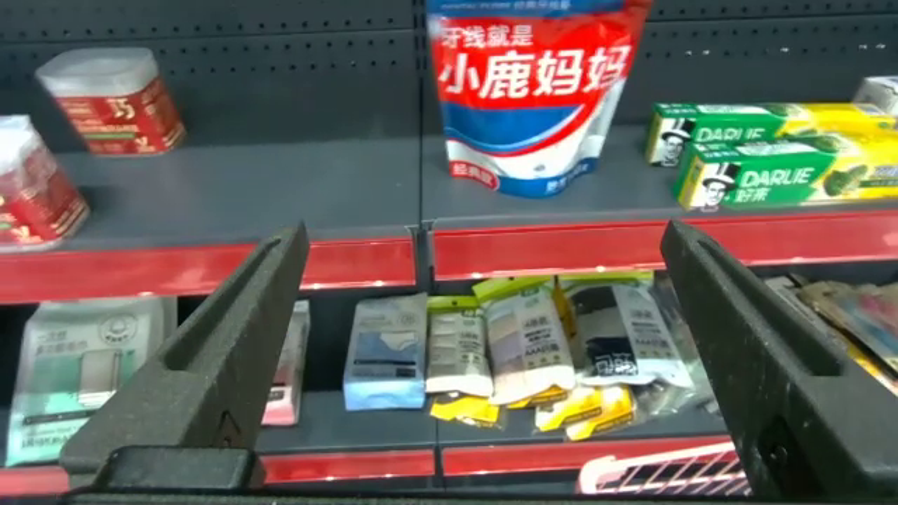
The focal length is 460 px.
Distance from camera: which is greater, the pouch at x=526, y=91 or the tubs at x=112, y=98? the tubs
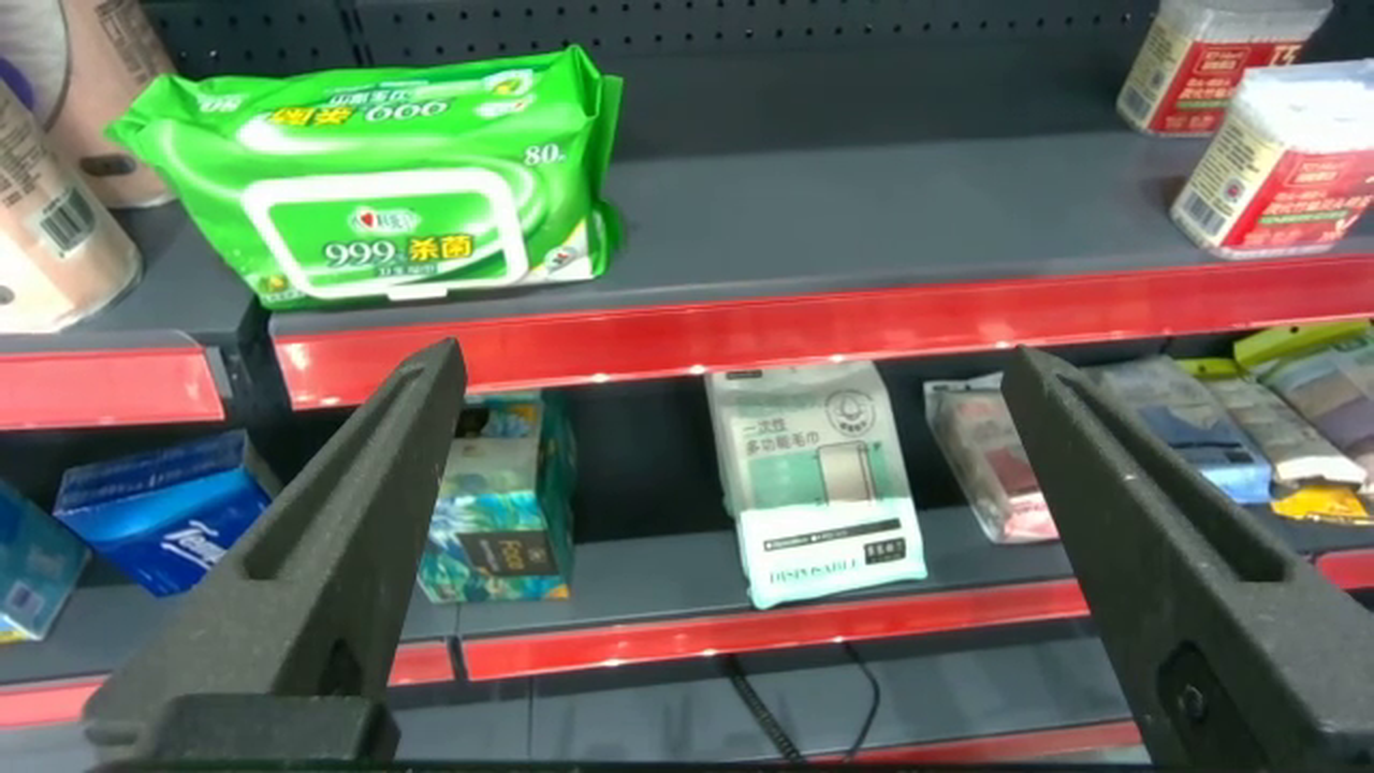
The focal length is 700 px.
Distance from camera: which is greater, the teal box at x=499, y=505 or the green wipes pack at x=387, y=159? the teal box
